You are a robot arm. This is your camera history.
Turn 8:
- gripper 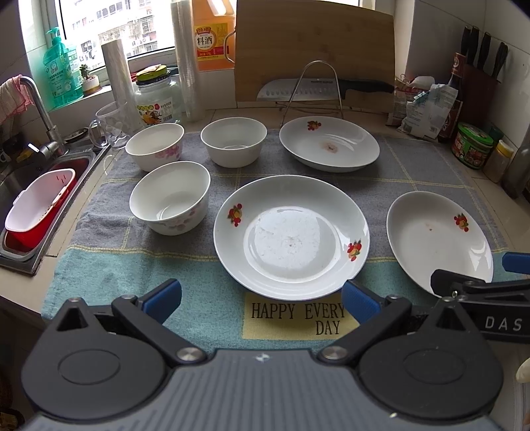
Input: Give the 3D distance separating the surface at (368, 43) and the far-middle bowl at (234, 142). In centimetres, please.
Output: 37.4 centimeters
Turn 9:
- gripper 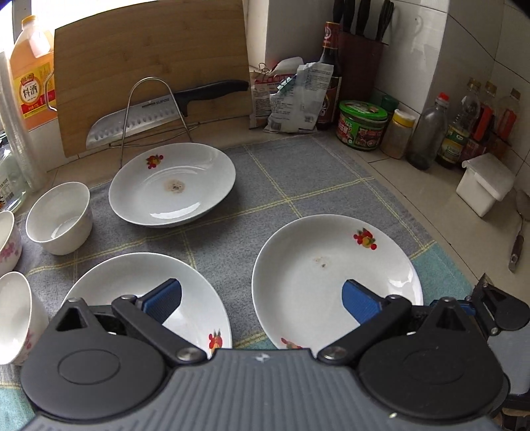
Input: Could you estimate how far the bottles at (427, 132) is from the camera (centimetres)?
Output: 39.0 centimeters
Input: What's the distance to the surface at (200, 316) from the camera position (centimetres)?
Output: 21.1 centimeters
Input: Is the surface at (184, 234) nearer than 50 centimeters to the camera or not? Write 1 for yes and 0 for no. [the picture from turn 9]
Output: 1
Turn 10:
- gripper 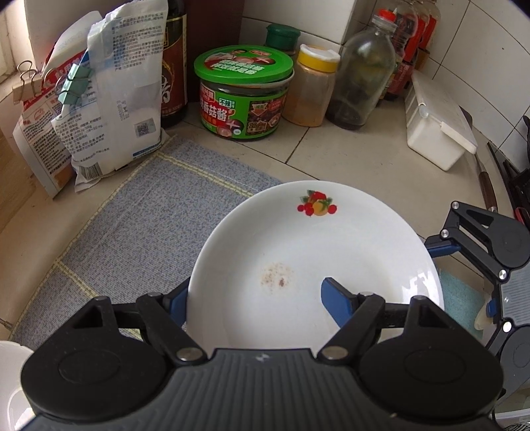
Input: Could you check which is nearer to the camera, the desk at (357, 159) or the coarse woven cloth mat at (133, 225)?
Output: The coarse woven cloth mat
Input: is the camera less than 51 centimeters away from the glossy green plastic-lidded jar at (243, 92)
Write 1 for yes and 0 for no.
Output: 1
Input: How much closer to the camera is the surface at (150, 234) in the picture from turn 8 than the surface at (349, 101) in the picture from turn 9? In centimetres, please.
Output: 16.1 centimeters
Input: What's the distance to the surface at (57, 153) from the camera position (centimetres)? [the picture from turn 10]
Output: 16.6 centimeters
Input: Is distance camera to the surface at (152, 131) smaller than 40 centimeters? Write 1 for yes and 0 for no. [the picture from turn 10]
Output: 1
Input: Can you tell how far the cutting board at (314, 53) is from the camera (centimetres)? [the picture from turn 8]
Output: 41.7 centimeters
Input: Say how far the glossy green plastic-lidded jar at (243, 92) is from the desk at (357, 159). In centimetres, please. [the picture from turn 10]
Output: 15.7 centimeters
